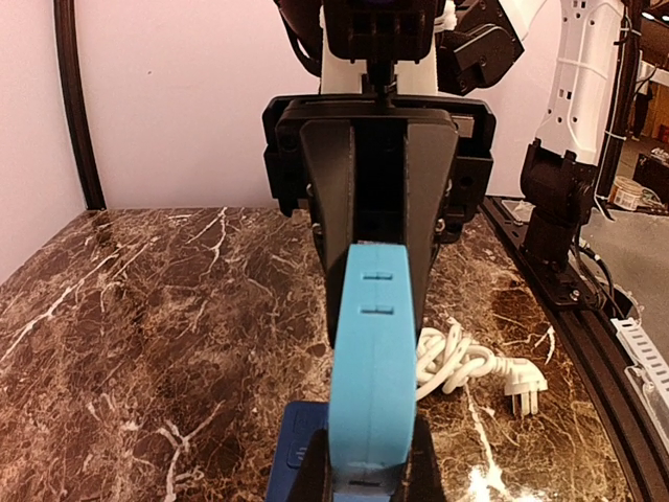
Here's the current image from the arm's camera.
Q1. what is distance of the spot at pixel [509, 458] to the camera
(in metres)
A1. Roughly 0.203 m.

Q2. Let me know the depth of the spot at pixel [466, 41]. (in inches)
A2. Roughly 7.0 in.

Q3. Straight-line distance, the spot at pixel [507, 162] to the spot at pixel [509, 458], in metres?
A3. Roughly 0.527 m.

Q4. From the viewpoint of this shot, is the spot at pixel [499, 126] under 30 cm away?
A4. No.

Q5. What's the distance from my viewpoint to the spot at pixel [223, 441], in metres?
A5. Roughly 0.224 m.

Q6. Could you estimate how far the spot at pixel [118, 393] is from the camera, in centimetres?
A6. Roughly 25.0 cm.

